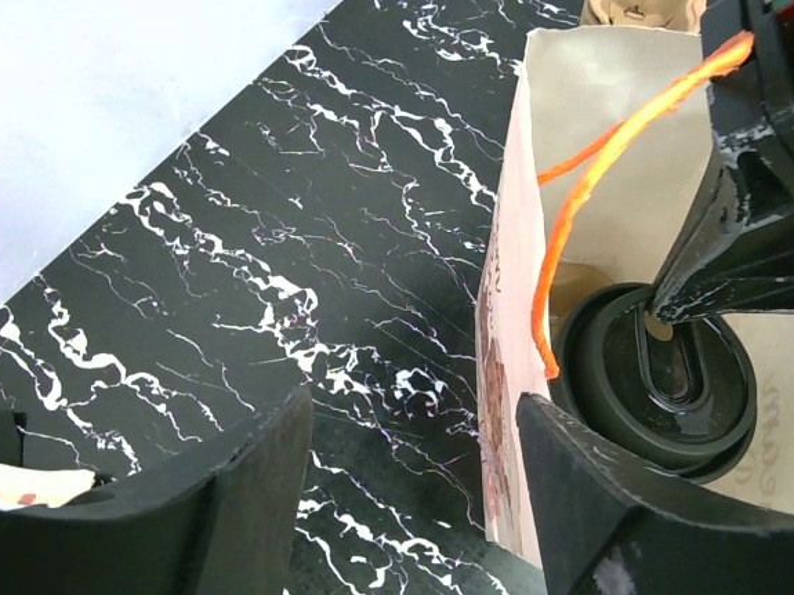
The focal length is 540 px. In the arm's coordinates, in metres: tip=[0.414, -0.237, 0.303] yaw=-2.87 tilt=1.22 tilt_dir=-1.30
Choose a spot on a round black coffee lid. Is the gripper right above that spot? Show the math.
Round black coffee lid: pixel (669, 392)
Spot straight below the gripper: (421, 491)
Gap right in the picture ≈ 0.098 m
Gap up in the picture ≈ 0.020 m
Picture right, in the arm's axes = (cos(yaw), sin(yaw)) = (cos(-2.87), sin(-2.87)) = (-0.963, -0.268)
Picture up, in the arm's axes = (-sin(yaw), cos(yaw)) = (0.268, -0.963)
Move = gap right · picture right + gap up · picture up = 0.098 · (-0.963, -0.268) + 0.020 · (0.268, -0.963) = (-0.089, -0.046) m
Goal = tip + move = (0.414, -0.237) + (-0.089, -0.046) = (0.325, -0.283) m
Distance to move = √((-0.089)² + (-0.046)²) = 0.100 m
Lined up (within 0.02 m)? 0.100 ≥ 0.02, so no
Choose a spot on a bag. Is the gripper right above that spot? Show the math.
Bag: pixel (586, 76)
Spot straight below the gripper: (421, 491)
Gap right in the picture ≈ 0.072 m
Gap up in the picture ≈ 0.158 m
Picture right, in the arm's axes = (cos(yaw), sin(yaw)) = (cos(-2.87), sin(-2.87)) = (-0.963, -0.268)
Picture up, in the arm's axes = (-sin(yaw), cos(yaw)) = (0.268, -0.963)
Move = gap right · picture right + gap up · picture up = 0.072 · (-0.963, -0.268) + 0.158 · (0.268, -0.963) = (-0.027, -0.171) m
Goal = tip + move = (0.414, -0.237) + (-0.027, -0.171) = (0.387, -0.408) m
Distance to move = √((-0.027)² + (-0.171)²) = 0.173 m
Lined up (within 0.02 m)? 0.173 ≥ 0.02, so no
